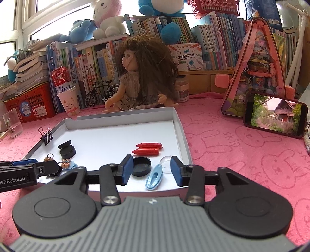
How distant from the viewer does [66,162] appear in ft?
0.68

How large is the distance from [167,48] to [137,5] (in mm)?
283

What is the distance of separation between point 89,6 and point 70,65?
1.203 feet

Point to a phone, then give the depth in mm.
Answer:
(275,115), 230 mm

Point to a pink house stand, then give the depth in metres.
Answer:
(258, 68), 0.249 metres

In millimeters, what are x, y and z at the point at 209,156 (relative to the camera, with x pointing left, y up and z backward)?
(-90, -53, -215)

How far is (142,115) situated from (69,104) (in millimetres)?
295

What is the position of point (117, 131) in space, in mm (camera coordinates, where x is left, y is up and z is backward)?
(82, -19, -319)

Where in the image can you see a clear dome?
(166, 161)

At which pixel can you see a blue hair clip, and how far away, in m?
(154, 177), 0.180 m

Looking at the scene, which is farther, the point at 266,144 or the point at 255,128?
the point at 255,128

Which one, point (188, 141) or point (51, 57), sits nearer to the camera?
point (188, 141)

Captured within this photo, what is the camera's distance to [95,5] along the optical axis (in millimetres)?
445

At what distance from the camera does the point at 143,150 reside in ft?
0.77

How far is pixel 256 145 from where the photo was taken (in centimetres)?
21.4

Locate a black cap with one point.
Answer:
[141,166]

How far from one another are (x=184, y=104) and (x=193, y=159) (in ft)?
0.81

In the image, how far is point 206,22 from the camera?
408 mm

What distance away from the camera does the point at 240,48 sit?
1.432 feet

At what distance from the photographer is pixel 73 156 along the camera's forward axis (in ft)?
0.81

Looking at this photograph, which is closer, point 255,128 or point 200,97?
point 255,128

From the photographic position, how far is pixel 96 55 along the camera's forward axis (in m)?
0.47
